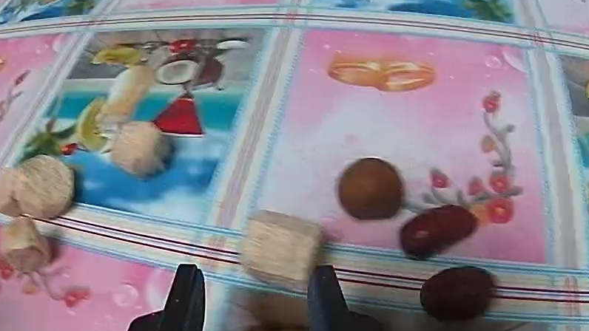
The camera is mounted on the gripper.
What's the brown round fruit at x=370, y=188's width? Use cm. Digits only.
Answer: 2.6
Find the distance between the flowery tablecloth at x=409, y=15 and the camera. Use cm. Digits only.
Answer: 24.3
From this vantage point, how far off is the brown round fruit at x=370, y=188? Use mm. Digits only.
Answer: 163
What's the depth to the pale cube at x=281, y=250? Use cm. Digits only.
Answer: 15.0
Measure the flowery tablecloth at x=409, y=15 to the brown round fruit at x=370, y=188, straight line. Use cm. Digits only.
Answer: 13.2
